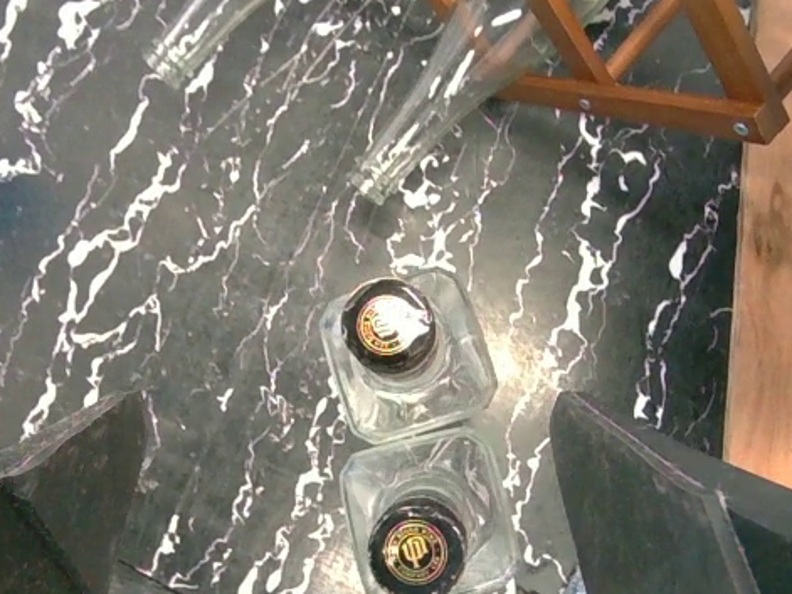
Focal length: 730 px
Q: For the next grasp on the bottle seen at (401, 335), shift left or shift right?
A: Right.
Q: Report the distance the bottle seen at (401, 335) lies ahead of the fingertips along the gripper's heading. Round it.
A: 6 centimeters.
